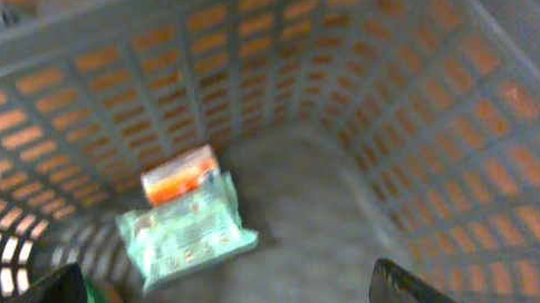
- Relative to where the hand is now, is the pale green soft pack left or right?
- left
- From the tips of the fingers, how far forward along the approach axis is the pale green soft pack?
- 0.215 m
